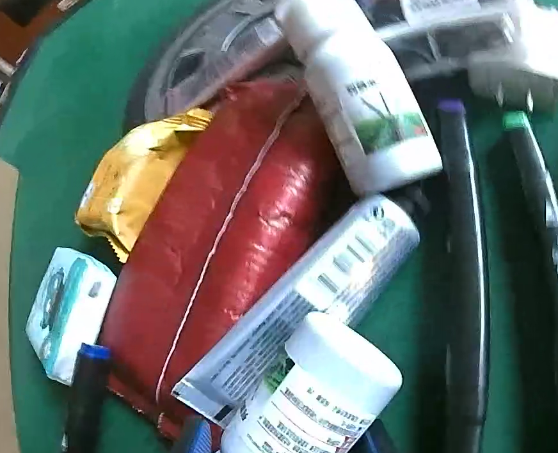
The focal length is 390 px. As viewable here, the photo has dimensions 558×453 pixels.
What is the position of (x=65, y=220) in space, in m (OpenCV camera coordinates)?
(-0.145, -0.011, 0.244)

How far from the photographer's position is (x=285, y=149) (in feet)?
0.482

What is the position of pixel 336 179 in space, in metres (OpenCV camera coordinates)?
(0.021, -0.018, 0.145)

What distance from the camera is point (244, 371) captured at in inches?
4.65

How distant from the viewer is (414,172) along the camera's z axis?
0.115 metres

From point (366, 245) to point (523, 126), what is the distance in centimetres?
8.0

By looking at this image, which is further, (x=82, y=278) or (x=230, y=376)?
(x=82, y=278)

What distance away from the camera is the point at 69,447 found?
0.130 m

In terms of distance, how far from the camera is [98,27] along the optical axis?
40.4 centimetres

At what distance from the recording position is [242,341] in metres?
0.119

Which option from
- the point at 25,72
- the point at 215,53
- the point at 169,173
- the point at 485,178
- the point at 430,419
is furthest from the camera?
the point at 25,72

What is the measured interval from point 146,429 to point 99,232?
9.8cm

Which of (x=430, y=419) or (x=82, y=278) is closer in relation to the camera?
(x=430, y=419)

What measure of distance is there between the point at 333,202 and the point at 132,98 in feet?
0.651

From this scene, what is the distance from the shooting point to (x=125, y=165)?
17.8cm

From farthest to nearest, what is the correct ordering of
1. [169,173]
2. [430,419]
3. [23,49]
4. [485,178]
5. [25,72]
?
1. [23,49]
2. [25,72]
3. [169,173]
4. [485,178]
5. [430,419]

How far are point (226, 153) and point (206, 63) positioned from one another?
11.4 centimetres

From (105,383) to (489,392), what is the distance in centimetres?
15.1

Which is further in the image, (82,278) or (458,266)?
(82,278)

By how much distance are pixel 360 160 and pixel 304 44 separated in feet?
0.153

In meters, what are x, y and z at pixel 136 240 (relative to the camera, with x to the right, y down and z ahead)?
(-0.062, 0.004, 0.165)

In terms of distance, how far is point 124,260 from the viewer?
0.553 feet

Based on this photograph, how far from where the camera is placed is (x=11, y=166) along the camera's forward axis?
0.318 m
